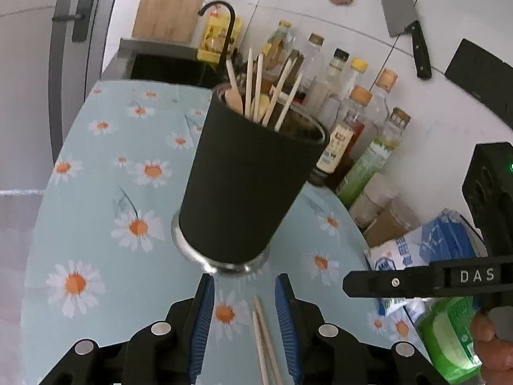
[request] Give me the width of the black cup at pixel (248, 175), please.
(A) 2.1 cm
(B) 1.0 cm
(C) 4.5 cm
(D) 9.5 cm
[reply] D
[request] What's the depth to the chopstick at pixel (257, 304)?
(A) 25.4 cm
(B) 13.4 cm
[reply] A
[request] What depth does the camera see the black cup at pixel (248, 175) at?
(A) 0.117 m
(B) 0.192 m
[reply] B
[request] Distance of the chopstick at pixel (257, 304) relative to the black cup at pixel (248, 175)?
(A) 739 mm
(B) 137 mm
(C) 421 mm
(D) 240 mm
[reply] B
